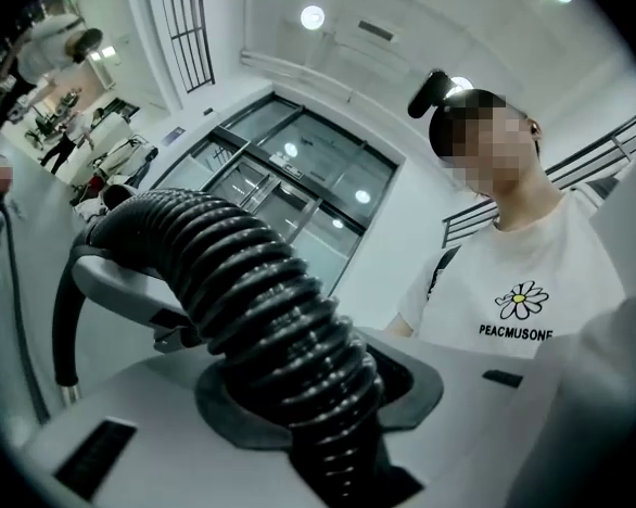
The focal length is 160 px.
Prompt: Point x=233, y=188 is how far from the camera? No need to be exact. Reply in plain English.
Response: Measured from the camera, point x=233, y=188 is 98 in away.

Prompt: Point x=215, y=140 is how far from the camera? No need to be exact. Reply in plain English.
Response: Measured from the camera, point x=215, y=140 is 103 in away.

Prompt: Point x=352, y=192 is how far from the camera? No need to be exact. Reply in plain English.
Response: Measured from the camera, point x=352, y=192 is 122 in away.

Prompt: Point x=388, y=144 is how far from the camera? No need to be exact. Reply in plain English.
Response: Measured from the camera, point x=388, y=144 is 123 in away.

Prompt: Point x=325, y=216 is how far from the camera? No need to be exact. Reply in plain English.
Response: Measured from the camera, point x=325, y=216 is 110 in away.

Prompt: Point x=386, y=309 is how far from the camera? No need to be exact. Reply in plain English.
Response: Measured from the camera, point x=386, y=309 is 91 in away.

